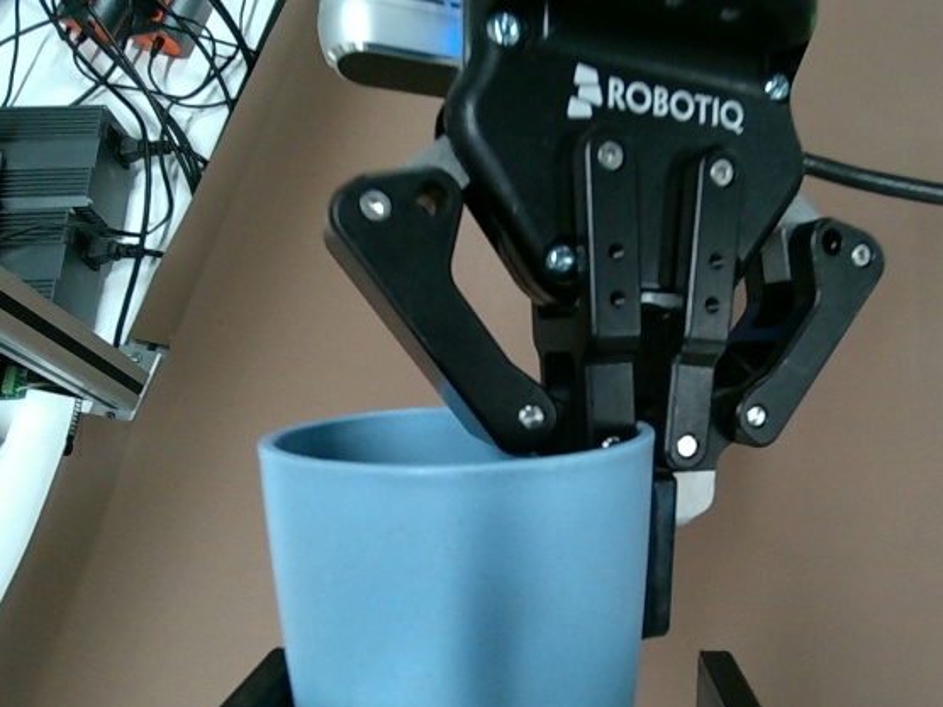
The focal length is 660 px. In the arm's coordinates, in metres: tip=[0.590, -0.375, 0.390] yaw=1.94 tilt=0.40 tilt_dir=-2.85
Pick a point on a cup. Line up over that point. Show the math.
Cup: pixel (457, 611)
Where the gripper would land: (506, 662)
Error right in the image ≈ -0.006 m
Error up in the image ≈ 0.012 m
Image right, in the arm's axes = (cos(yaw), sin(yaw)) = (cos(1.94), sin(1.94)) = (-0.361, 0.933)
Image up, in the arm's axes = (-sin(yaw), cos(yaw)) = (-0.933, -0.361)
Move = error right × image right + error up × image up = -0.006 × (-0.361, 0.933) + 0.012 × (-0.933, -0.361) = (-0.009, -0.010) m
Target = tip + move = (0.590, -0.375) + (-0.009, -0.010) = (0.581, -0.385) m
Length of the move = √((-0.009)² + (-0.010)²) = 0.013 m
Already lined up (within 0.02 m)? 0.013 < 0.02, so yes
